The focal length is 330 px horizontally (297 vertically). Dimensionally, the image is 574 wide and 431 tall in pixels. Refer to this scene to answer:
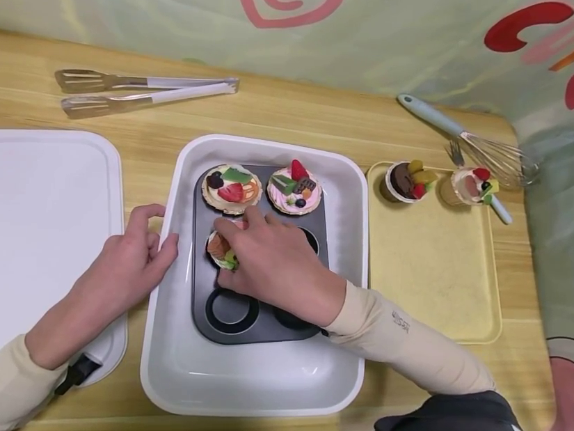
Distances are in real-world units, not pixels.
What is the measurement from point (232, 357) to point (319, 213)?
0.786 ft

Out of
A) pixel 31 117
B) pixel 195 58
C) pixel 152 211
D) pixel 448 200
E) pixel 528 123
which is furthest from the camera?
pixel 528 123

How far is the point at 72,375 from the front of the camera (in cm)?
32.3

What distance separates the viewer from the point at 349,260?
0.460 m

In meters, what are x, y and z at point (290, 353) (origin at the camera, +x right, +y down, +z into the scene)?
(0.004, 0.204, 0.428)

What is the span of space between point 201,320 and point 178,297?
46 millimetres

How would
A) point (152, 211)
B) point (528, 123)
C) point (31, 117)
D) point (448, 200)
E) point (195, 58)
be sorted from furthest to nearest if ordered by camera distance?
point (528, 123) → point (448, 200) → point (195, 58) → point (31, 117) → point (152, 211)

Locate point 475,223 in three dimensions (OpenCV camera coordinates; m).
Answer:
(0.315, 0.016, 0.556)

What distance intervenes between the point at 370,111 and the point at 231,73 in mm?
240

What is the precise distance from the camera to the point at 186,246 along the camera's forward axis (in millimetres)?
423

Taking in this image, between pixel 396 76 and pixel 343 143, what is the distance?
0.139 metres

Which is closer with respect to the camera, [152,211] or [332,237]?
[152,211]

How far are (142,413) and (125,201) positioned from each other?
0.286 metres

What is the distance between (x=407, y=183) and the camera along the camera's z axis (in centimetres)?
47.2

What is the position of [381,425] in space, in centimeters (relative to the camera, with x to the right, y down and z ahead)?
(9.6, 23.6, 32.3)

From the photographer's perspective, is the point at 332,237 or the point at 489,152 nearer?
the point at 332,237

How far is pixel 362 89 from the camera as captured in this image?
56.5 centimetres

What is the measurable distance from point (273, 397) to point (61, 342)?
0.241 metres

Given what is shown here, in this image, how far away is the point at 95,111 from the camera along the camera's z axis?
44.3 cm

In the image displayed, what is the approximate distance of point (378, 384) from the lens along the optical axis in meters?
0.448

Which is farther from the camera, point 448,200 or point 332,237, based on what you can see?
point 448,200

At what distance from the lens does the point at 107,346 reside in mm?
372

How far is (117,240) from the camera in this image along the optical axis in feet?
1.026
